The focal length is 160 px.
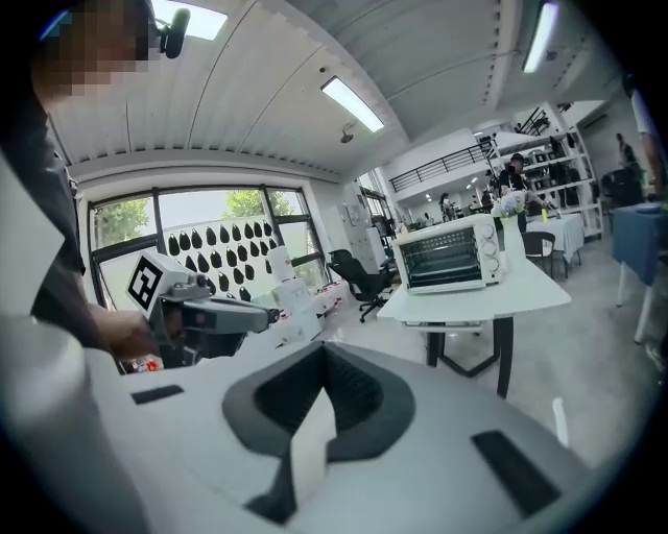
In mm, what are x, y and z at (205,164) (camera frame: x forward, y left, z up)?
(1517, 1587, 1318)

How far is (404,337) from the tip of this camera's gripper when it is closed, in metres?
1.708

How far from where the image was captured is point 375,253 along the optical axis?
10.924 ft

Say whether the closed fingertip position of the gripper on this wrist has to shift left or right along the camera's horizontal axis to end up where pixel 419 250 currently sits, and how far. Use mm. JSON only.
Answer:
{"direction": "right", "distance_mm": 411}

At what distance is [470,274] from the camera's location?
51.6 cm

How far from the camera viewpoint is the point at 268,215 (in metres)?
2.549

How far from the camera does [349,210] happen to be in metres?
3.059

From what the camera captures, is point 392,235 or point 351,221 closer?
point 351,221

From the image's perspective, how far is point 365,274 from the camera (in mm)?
1818

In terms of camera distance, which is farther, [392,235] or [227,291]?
[392,235]

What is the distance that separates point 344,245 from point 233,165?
226.1cm

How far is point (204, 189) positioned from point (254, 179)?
79.5cm

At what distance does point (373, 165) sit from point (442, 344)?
12.162ft

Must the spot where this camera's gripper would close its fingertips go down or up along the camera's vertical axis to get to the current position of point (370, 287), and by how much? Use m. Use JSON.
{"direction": "down", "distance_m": 0.208}

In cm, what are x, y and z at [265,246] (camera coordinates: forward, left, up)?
(245.1, 101.0, 31.4)

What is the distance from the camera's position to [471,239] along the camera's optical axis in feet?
1.583

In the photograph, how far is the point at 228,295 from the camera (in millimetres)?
1895

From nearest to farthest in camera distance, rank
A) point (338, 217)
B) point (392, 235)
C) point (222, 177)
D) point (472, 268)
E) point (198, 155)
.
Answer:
1. point (472, 268)
2. point (198, 155)
3. point (222, 177)
4. point (338, 217)
5. point (392, 235)

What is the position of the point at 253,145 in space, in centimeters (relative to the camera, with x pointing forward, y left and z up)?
(183.3, 108.4, 175.3)

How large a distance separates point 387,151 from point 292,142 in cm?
209.8

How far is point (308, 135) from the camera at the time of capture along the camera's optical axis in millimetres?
2032

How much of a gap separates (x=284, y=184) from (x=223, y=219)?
4.501ft

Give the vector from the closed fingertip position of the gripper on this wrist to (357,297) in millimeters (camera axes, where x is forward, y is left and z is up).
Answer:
(1952, -402, -373)

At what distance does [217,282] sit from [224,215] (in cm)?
98.3

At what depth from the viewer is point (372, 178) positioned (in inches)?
179.99

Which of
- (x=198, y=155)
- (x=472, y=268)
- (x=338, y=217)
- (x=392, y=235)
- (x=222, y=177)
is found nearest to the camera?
(x=472, y=268)
